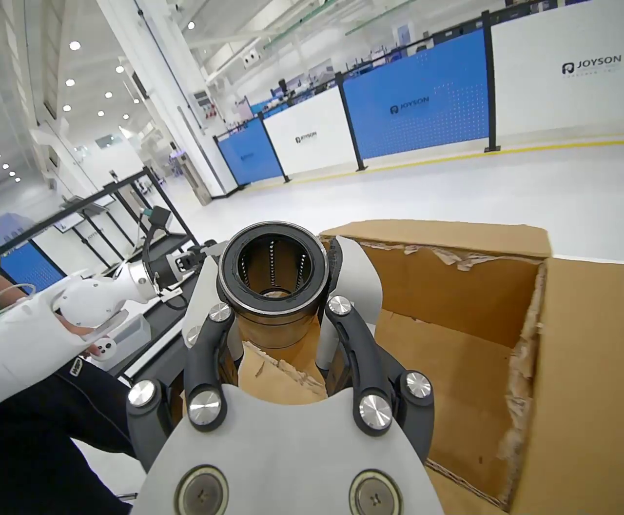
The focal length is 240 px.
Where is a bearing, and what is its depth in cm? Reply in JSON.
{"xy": [272, 302], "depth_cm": 9.4}
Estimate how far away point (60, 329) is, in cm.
31.4
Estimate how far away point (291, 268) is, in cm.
12.8
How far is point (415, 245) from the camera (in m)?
0.311
